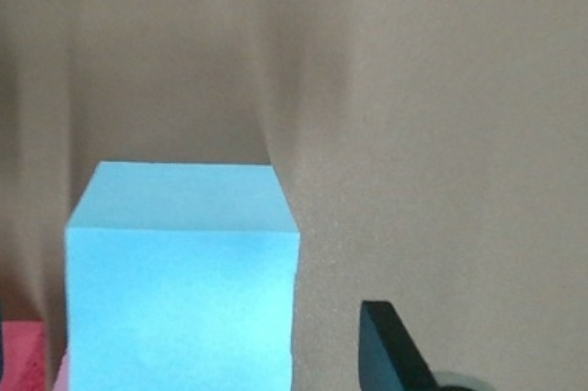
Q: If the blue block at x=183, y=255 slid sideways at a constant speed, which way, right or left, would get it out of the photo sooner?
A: Left.
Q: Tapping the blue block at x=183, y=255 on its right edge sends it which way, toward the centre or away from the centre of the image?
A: Away from the centre.
